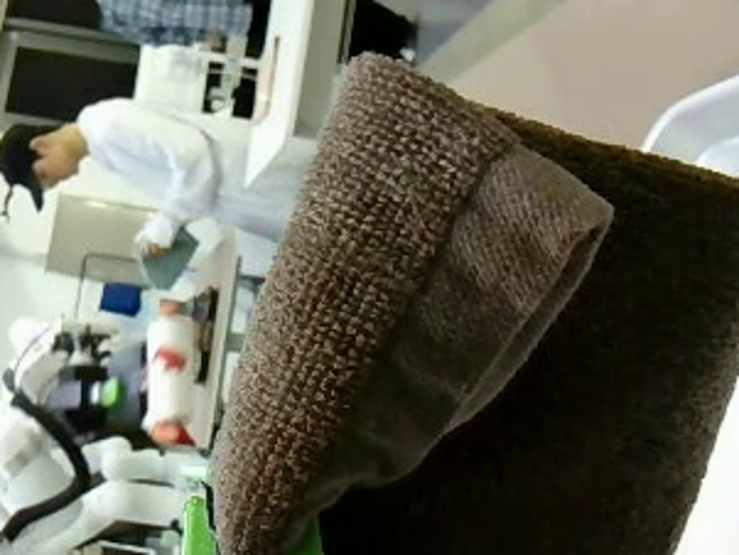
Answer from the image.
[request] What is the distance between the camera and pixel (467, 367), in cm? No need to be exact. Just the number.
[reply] 12
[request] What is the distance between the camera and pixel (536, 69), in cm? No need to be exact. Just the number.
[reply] 66
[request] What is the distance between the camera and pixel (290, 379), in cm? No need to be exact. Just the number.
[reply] 12
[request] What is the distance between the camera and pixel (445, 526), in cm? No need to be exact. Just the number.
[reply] 14
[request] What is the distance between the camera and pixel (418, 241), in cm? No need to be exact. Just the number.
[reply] 12
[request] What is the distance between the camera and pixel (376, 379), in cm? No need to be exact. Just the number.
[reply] 12
